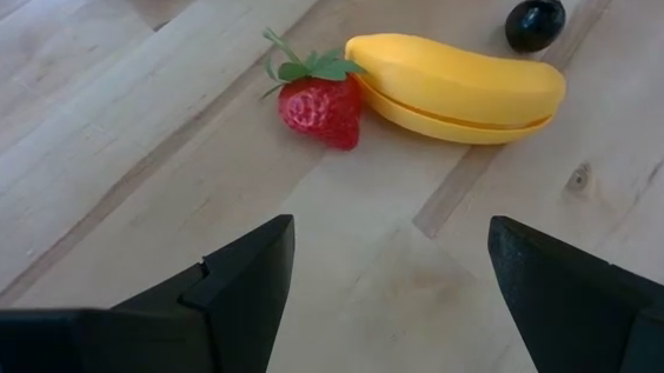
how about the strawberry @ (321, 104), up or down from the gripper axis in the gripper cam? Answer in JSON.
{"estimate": "up"}
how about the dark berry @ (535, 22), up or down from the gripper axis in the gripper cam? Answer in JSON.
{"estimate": "up"}
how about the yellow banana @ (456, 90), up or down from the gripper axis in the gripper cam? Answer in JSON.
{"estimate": "up"}
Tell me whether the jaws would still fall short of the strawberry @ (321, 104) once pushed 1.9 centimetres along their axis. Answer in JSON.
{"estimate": true}
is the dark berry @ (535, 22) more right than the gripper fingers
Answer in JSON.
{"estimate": true}
